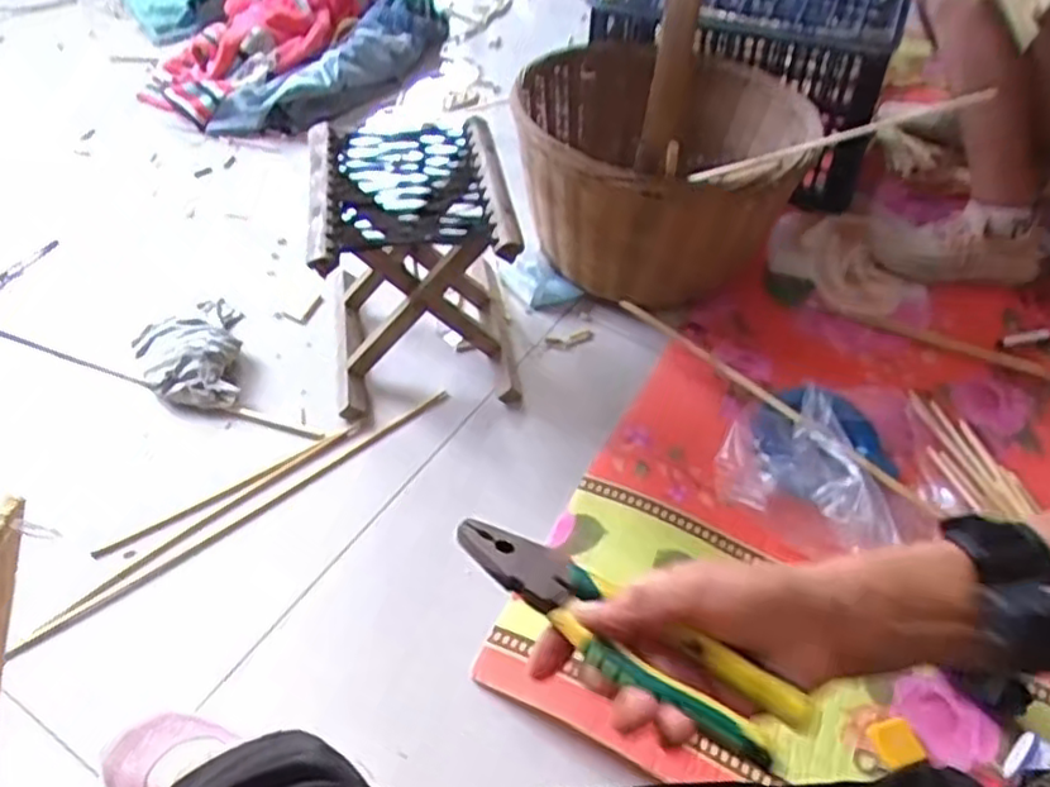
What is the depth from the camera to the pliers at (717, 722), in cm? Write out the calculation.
Edge pixels: (459, 523), (803, 727)
True size parallel to the image plane ~ 18.9 cm
Size in pixels = sqrt((803 - 459)**2 + (727 - 523)**2) = 400 px
Focal length ~ 800 px
Depth = focal length * true size / size in pixels = 800 * 18.9 / 400 = 37.8 cm
